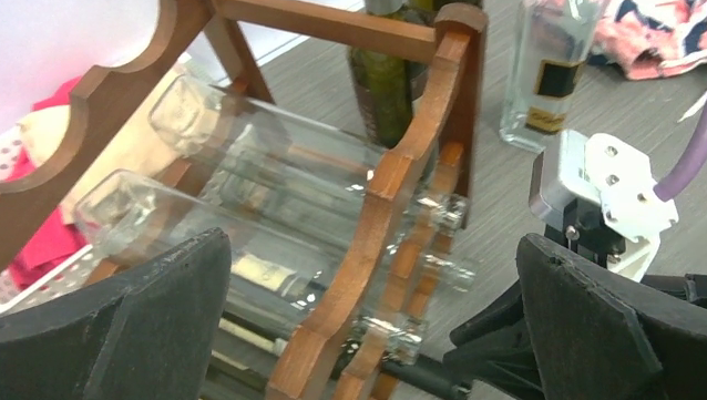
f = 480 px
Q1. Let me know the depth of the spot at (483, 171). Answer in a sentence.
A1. The camera is separated from the spot at (483, 171) by 20.7 inches.

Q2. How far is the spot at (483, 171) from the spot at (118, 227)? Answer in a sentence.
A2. The Euclidean distance from the spot at (483, 171) to the spot at (118, 227) measures 14.2 inches.

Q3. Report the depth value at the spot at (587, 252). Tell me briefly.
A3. The depth at the spot at (587, 252) is 7.6 inches.

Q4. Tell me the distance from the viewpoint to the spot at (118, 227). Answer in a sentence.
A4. Along the camera's viewing axis, the spot at (118, 227) is 14.9 inches out.

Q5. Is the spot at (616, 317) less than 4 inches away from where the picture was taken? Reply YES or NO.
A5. YES

